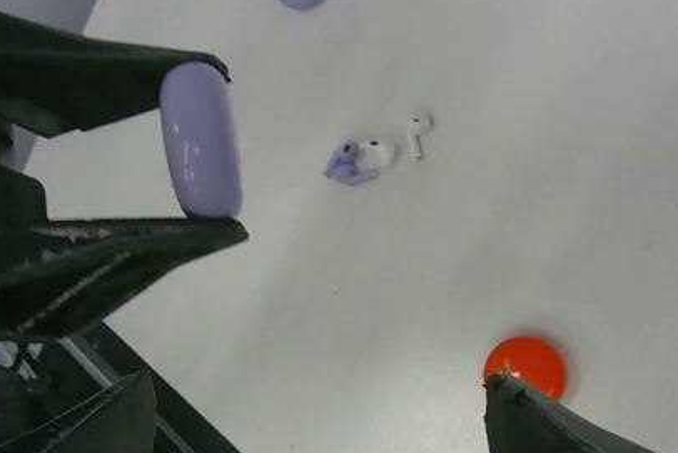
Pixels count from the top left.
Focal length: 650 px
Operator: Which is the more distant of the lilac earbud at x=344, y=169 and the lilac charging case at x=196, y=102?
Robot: lilac earbud
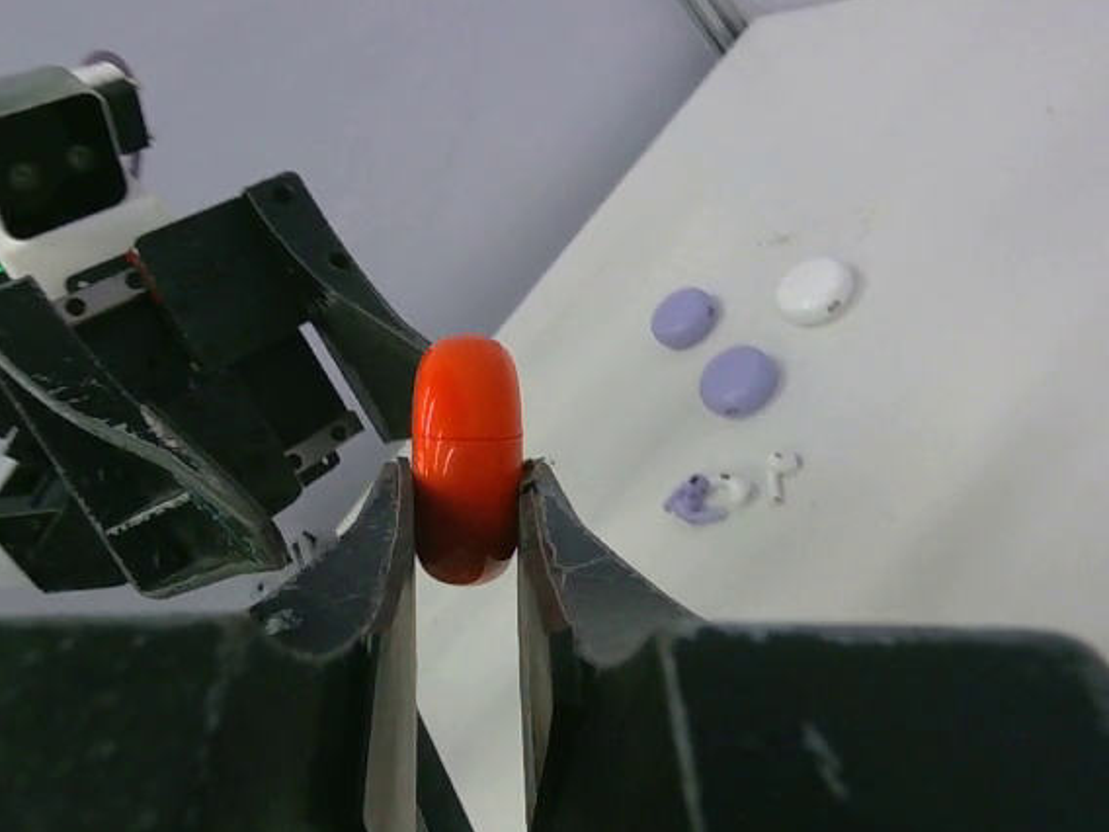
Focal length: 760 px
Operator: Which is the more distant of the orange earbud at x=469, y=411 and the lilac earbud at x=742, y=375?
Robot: lilac earbud
